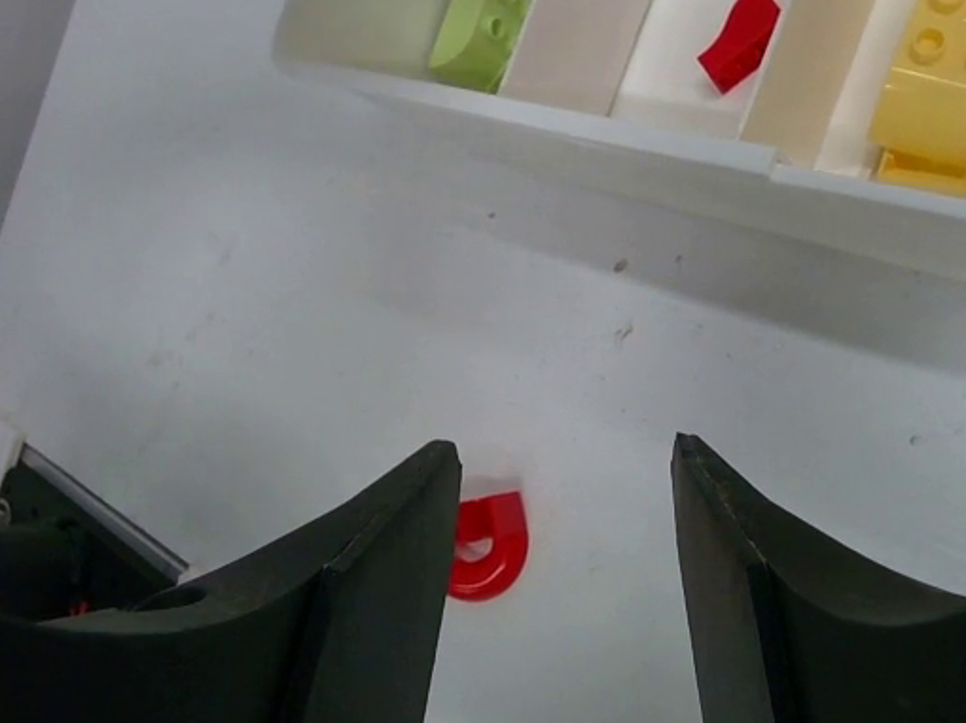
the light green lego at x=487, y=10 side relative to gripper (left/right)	left
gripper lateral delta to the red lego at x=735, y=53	2in right
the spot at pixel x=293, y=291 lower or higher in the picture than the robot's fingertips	higher
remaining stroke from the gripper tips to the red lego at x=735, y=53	6in
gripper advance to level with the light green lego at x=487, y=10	9in
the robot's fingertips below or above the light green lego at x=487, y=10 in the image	below
